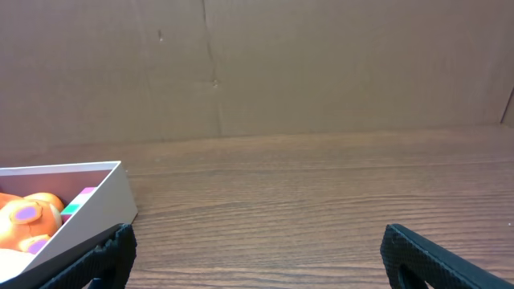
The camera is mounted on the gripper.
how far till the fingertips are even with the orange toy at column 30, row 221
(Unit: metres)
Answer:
About 0.149 metres
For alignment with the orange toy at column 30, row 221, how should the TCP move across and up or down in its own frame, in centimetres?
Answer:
Left: 24.8 centimetres and down: 12.6 centimetres
